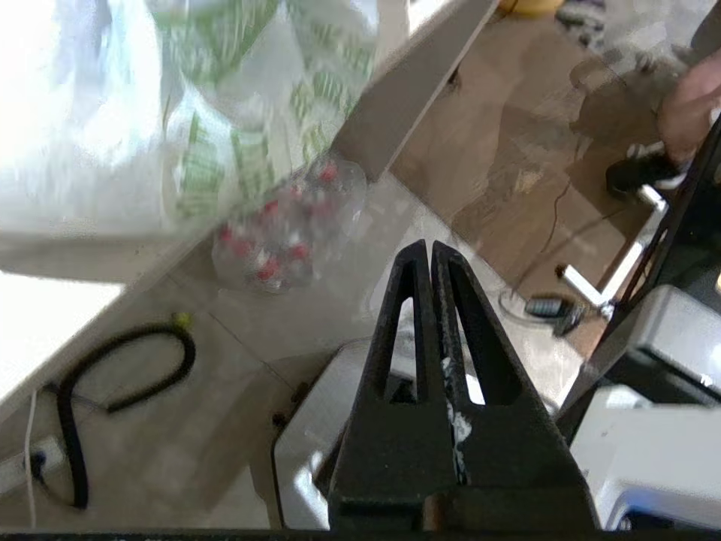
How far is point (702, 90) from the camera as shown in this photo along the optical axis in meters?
1.086

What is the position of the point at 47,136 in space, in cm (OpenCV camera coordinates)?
(-16.2, -6.9, 26.1)

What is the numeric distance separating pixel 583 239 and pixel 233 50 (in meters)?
1.362

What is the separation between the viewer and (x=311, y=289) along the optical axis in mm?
1220

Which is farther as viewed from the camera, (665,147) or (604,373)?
(665,147)

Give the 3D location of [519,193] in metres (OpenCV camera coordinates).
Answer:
(0.461, -0.225, 1.408)

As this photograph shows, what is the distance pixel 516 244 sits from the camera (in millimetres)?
1374

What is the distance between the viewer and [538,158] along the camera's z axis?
1444 mm

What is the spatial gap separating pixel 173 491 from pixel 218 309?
40.4cm

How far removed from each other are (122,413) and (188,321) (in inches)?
9.30

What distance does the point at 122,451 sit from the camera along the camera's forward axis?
1.059m

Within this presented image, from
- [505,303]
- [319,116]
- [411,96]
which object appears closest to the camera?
[319,116]

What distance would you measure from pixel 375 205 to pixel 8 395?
3.437ft

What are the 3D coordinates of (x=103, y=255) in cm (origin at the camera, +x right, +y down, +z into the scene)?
(-18.1, -1.1, 35.3)

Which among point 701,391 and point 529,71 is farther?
point 529,71

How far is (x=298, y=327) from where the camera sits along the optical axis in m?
1.194

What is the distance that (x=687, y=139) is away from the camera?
1158 millimetres

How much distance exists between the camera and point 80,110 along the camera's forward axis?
261 millimetres

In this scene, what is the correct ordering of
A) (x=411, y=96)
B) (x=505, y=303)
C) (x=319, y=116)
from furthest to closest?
(x=505, y=303) > (x=411, y=96) > (x=319, y=116)

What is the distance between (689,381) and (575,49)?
59.78 inches

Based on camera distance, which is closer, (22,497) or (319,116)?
(319,116)

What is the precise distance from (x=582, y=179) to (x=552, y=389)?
637mm

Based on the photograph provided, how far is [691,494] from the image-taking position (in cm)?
20.2
